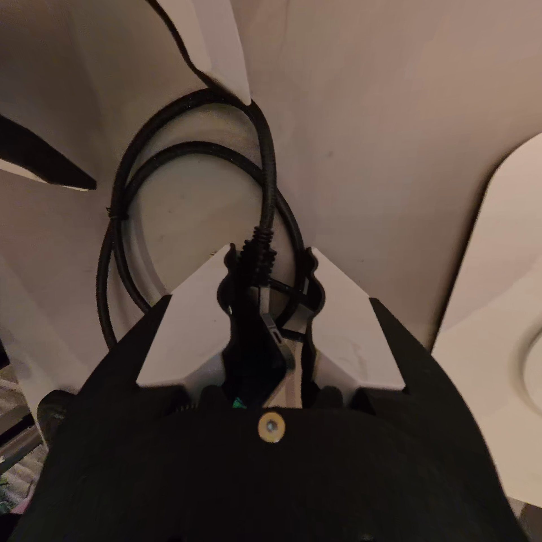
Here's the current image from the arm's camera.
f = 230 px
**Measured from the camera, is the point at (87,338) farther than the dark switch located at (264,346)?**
yep

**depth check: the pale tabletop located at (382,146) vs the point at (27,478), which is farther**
Farther: the point at (27,478)

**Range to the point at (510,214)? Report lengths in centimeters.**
Depth: 11.5 cm.

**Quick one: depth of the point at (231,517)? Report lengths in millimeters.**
Depth: 38 mm.

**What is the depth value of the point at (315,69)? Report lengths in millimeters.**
Its depth is about 125 mm.

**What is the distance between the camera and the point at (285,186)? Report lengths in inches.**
It's 5.8 in away.

